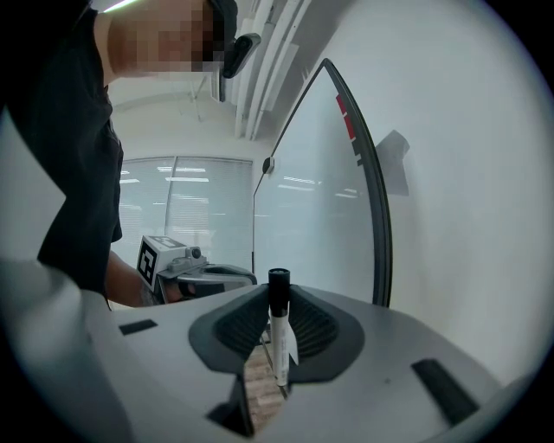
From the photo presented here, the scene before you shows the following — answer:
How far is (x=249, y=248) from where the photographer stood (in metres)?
1.637

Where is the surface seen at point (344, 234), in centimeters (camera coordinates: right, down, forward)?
(11.1, 2.3, 20.3)

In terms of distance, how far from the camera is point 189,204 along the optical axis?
1464 millimetres

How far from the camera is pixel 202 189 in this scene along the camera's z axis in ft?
5.045

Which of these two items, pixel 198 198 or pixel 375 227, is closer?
pixel 375 227

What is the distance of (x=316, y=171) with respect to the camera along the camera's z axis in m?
0.285

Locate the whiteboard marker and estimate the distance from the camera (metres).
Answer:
(280, 333), 0.105 metres

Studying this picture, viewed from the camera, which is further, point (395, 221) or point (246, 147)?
point (246, 147)

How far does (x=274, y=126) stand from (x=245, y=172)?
1042 mm

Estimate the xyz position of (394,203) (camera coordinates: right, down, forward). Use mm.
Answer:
(146, -22, 131)

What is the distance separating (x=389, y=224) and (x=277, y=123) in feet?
7.749

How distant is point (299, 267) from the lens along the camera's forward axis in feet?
1.184

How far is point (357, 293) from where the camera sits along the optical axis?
0.540 ft

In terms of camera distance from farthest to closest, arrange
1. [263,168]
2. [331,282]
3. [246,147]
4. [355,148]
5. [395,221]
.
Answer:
1. [246,147]
2. [263,168]
3. [331,282]
4. [355,148]
5. [395,221]

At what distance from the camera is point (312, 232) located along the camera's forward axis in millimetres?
299

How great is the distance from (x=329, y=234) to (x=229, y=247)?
152.8 cm

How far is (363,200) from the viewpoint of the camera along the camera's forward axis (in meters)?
0.165

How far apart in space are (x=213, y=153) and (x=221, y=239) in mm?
1208
